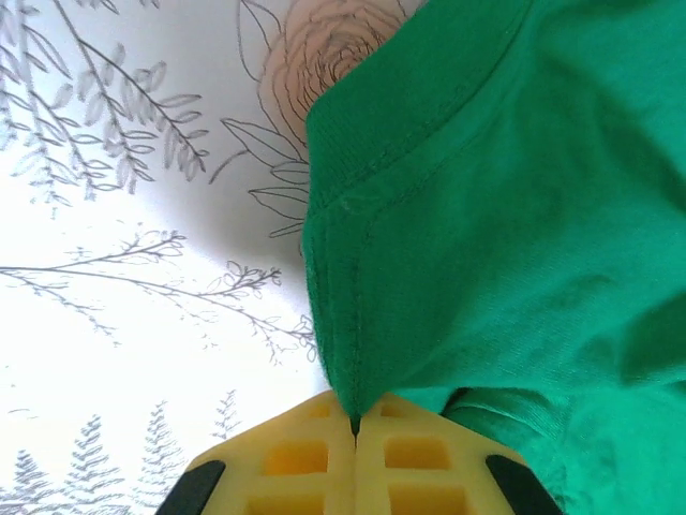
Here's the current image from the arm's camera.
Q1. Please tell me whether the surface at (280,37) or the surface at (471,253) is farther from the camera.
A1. surface at (471,253)

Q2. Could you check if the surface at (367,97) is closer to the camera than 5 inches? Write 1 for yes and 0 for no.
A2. 1

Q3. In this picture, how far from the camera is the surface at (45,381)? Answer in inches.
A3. 4.2

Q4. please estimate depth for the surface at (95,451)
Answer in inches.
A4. 4.7

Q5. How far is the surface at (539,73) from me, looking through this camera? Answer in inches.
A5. 4.3

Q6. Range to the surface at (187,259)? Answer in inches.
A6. 4.1

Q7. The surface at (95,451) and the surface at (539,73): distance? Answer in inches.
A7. 6.4

